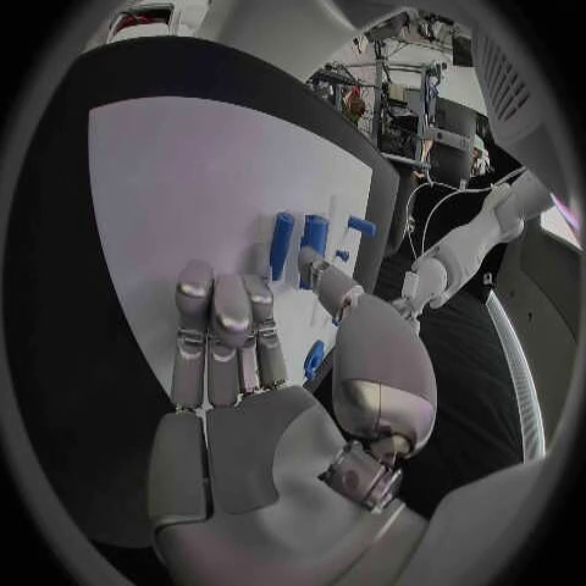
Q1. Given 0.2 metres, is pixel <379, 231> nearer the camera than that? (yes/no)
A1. no

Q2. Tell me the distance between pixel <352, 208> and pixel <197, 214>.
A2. Straight line: 0.238 metres.

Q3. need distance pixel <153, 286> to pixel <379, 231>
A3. approx 0.539 metres

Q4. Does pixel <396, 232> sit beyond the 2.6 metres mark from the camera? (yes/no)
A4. no

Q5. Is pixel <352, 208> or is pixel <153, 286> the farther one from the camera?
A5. Pixel <352, 208> is the more distant one.

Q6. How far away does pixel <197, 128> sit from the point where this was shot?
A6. Pixel <197, 128> sits about 0.071 metres away.

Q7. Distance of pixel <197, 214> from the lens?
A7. I'd estimate 0.092 metres.

